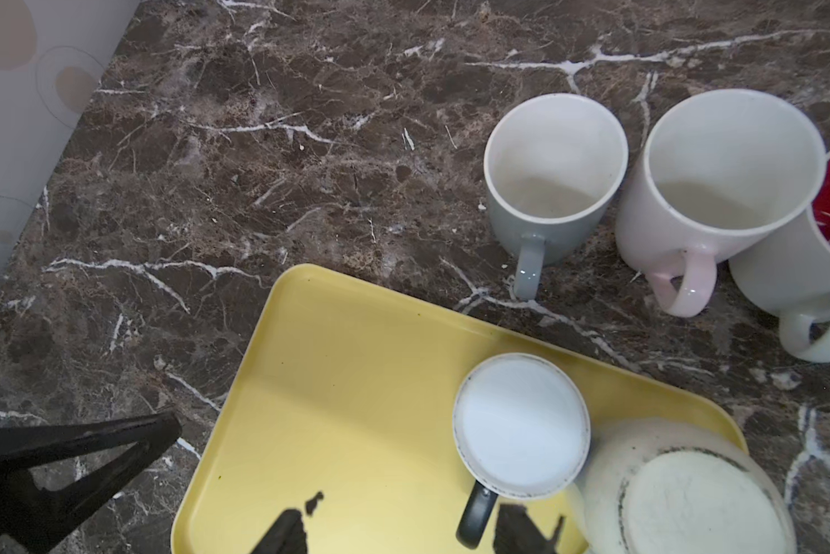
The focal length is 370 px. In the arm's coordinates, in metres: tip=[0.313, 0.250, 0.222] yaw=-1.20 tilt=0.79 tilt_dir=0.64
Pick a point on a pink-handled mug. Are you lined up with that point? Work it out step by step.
Pink-handled mug: at (730, 167)
Going straight down, the gripper lands at: (467, 460)
Offset right in the image ≈ 0.176 m
Offset up in the image ≈ 0.166 m
Image right, in the arm's axes = (cos(yaw), sin(yaw)) = (cos(-1.20), sin(-1.20)) = (0.362, -0.932)
Image up, in the arm's axes = (-sin(yaw), cos(yaw)) = (0.932, 0.362)
Move = offset right × image right + offset up × image up = 0.176 × (0.362, -0.932) + 0.166 × (0.932, 0.362) = (0.218, -0.104) m
Goal = tip + move = (0.313, 0.250) + (0.218, -0.104) = (0.531, 0.146) m
Length of the move = √(0.218² + (-0.104)²) = 0.242 m
Lined up (within 0.02 m)? 0.242 ≥ 0.02, so no
